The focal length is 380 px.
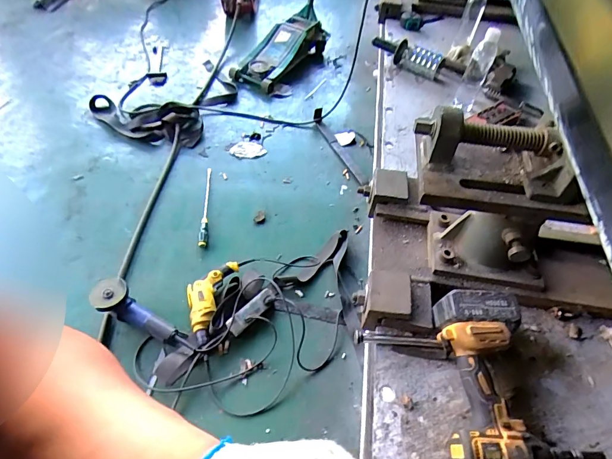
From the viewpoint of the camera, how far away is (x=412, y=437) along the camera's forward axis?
55.0cm

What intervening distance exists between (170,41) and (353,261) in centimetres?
185.7

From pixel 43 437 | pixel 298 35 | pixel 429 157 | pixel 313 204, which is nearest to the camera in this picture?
pixel 43 437

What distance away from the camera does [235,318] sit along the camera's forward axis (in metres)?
1.144

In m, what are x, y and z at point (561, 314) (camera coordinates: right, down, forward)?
(0.444, 0.148, 0.664)

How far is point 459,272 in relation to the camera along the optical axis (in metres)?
0.673

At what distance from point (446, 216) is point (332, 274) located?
62.0 cm

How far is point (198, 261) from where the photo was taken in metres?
1.319

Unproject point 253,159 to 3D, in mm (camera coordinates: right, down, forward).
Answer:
(-229, -308, 1674)

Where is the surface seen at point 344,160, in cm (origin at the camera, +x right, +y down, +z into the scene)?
(16.4, -29.9, 165.1)

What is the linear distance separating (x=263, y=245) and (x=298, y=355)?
40.1 centimetres

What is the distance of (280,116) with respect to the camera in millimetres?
1818

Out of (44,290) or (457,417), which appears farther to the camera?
(44,290)

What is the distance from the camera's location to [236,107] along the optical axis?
6.125 ft

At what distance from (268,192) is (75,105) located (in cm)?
116.2

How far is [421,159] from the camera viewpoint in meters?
0.556

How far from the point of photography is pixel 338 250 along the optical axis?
135.6 cm

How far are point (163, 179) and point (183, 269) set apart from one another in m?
0.479

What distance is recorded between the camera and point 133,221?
4.526 ft

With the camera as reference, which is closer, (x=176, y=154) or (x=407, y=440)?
(x=407, y=440)

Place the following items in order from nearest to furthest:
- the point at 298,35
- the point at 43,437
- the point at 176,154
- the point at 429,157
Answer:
the point at 43,437
the point at 429,157
the point at 176,154
the point at 298,35

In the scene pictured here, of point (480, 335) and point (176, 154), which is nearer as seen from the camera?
point (480, 335)

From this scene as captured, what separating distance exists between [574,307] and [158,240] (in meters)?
1.254
